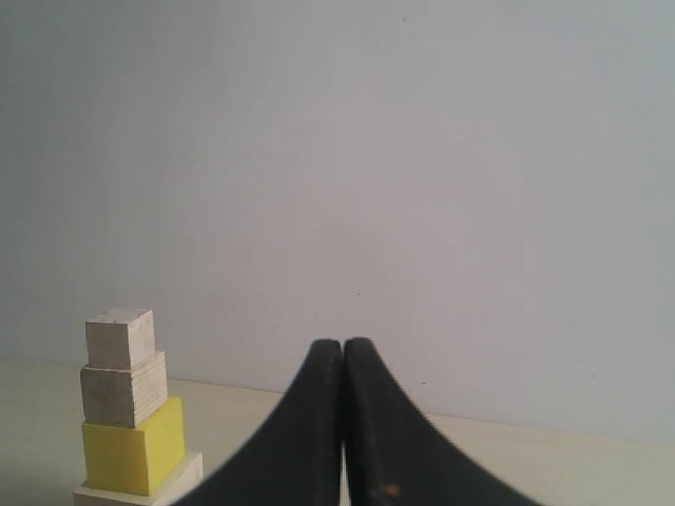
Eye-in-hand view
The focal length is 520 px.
measured distance the point at (x=108, y=33) to the tower at (x=128, y=416): 0.599 m
measured distance the point at (x=32, y=69) to the point at (x=189, y=390): 0.569 m
measured distance the point at (x=49, y=410) to the point at (x=463, y=273): 0.604 m
measured distance the point at (x=581, y=266) to the point at (x=503, y=128): 0.195 m
the point at (x=32, y=69) camera range: 0.841 m
closer: the tower at (x=128, y=416) or the point at (x=49, y=410): the tower at (x=128, y=416)
camera-to-point at (x=463, y=273) distance: 0.687 m
